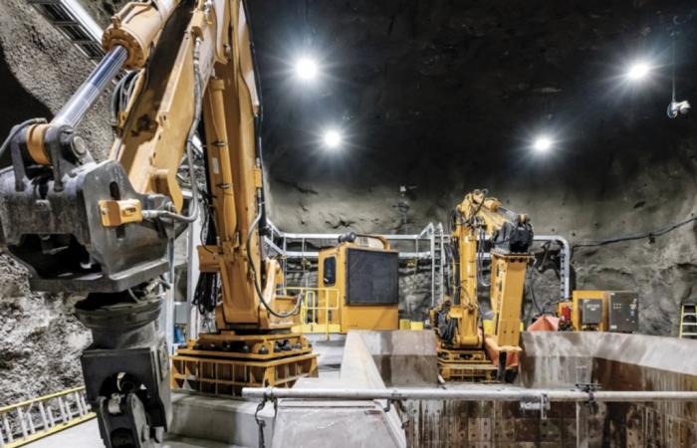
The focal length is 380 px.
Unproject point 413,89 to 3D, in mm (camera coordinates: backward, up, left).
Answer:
(-13539, 4792, -2316)

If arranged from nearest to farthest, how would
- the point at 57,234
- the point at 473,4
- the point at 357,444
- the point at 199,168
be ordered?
the point at 57,234 < the point at 357,444 < the point at 199,168 < the point at 473,4

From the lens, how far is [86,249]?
1.23 m

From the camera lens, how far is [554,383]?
243 inches

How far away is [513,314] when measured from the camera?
7004 millimetres

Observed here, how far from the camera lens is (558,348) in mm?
6238

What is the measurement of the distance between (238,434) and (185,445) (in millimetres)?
396

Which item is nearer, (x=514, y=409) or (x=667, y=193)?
(x=514, y=409)

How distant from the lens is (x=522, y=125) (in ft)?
45.3

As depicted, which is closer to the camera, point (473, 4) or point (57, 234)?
point (57, 234)

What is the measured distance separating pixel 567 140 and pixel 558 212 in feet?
8.56

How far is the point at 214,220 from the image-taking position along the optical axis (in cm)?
314

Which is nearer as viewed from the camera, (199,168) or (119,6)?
(119,6)

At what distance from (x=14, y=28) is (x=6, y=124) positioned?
84cm

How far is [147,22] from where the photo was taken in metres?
1.74

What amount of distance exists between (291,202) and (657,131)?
12.4m

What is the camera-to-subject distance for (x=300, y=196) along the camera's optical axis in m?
14.3

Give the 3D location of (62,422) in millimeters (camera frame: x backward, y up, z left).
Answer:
(-3689, -1923, 2771)

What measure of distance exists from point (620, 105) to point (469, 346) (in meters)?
10.6

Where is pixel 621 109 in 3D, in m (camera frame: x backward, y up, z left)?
(-12.89, 3.89, -9.24)

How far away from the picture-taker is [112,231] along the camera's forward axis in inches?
49.1

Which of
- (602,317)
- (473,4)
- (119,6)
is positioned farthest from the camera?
(473,4)

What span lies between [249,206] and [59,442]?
239cm
